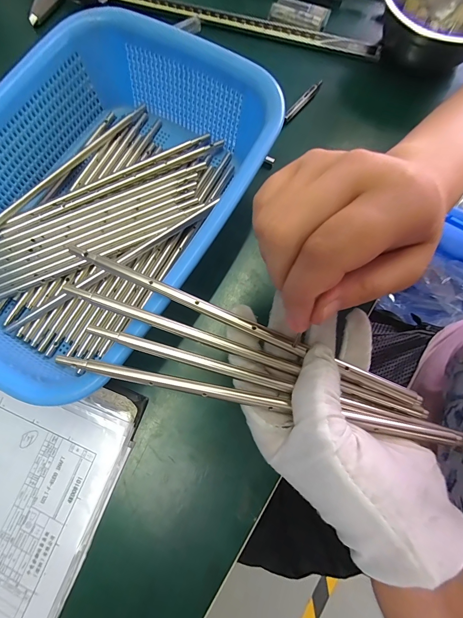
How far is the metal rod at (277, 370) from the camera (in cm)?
17.2
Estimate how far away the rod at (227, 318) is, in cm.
17.8
